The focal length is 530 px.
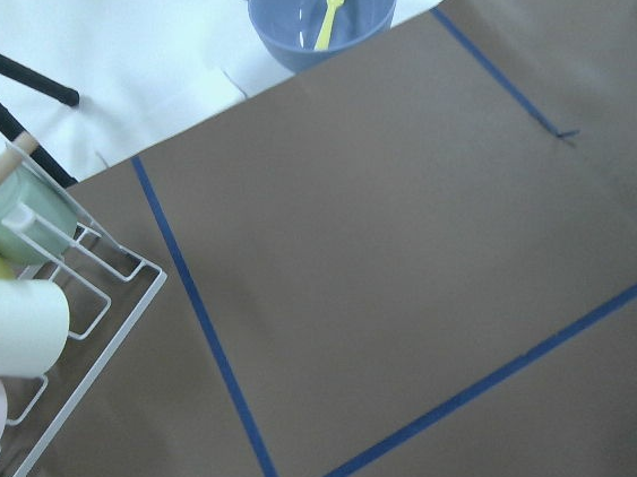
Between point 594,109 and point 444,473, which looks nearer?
point 444,473

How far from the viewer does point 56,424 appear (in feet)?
1.524

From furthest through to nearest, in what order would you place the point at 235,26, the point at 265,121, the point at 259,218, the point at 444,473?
1. the point at 235,26
2. the point at 265,121
3. the point at 259,218
4. the point at 444,473

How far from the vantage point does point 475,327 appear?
0.465 metres

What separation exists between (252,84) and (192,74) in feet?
0.322

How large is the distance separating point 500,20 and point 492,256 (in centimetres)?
31.4

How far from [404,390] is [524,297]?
138 mm

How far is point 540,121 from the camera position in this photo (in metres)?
0.559

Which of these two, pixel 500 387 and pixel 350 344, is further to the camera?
pixel 350 344

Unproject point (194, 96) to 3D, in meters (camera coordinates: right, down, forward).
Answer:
(-0.183, -0.209, 0.781)

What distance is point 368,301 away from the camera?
1.604ft

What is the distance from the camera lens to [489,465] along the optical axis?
0.414 m

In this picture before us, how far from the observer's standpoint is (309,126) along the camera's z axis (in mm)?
592

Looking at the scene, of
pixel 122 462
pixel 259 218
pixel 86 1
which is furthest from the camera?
pixel 86 1

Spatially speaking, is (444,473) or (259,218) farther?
(259,218)

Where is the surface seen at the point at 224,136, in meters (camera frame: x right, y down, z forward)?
(-0.106, -0.116, 0.599)

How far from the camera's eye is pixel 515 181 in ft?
1.735

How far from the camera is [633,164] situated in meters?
0.521

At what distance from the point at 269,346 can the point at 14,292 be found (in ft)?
0.686

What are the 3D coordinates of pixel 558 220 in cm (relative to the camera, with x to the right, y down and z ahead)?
(23.1, -1.7, 50.3)

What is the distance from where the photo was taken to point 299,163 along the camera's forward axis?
1.871 feet

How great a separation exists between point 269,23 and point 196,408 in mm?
526

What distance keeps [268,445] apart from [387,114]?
364 millimetres
